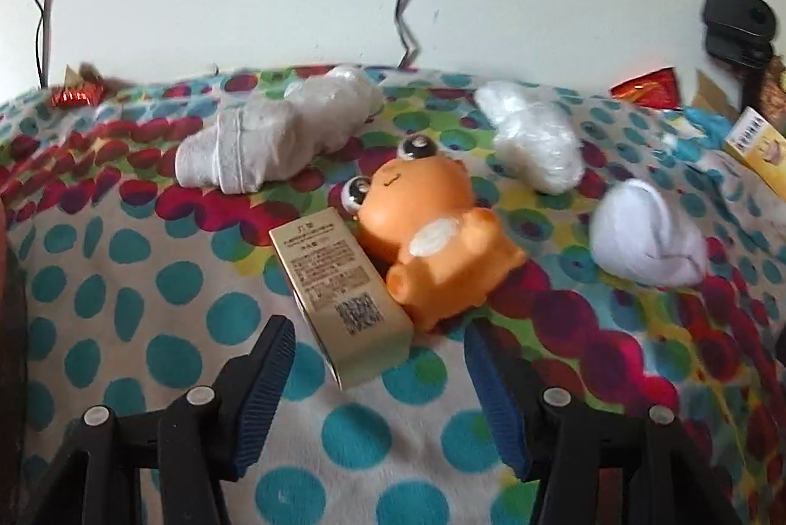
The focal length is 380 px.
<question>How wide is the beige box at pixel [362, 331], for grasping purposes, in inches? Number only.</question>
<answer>1.2</answer>
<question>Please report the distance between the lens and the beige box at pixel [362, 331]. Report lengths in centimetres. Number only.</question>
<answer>11.7</answer>
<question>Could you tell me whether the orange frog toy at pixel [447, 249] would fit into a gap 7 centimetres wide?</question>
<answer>Yes.</answer>
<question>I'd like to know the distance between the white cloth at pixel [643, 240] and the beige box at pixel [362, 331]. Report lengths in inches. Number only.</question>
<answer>4.8</answer>
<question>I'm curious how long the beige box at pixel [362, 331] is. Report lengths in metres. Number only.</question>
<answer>0.066</answer>
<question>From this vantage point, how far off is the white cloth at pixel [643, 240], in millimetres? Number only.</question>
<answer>131</answer>
